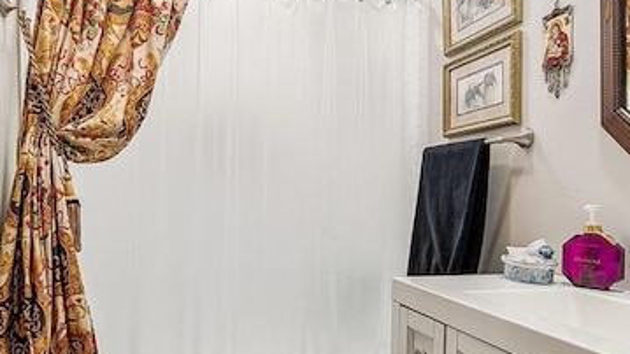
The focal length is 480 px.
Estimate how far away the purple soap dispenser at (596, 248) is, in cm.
113.4
